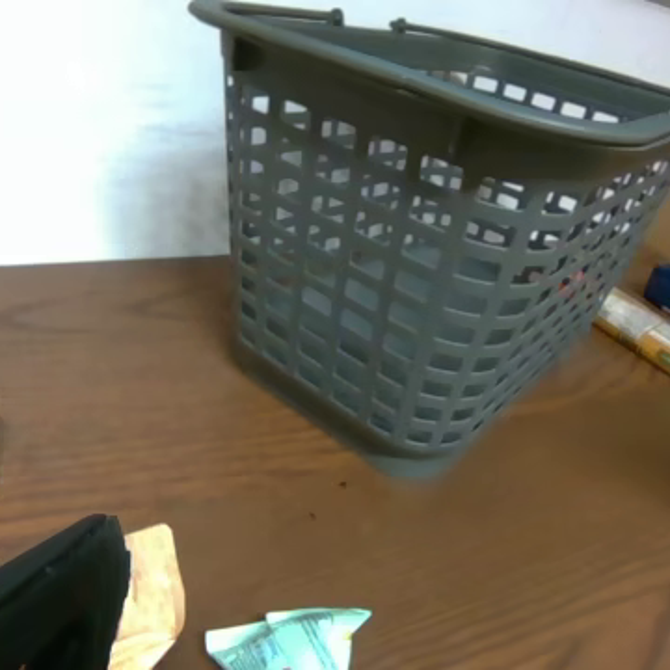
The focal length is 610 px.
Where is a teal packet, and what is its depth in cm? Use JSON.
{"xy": [300, 641], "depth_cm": 28.4}
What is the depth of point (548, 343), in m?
0.477
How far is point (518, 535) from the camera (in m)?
0.428
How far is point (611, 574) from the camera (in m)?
0.414
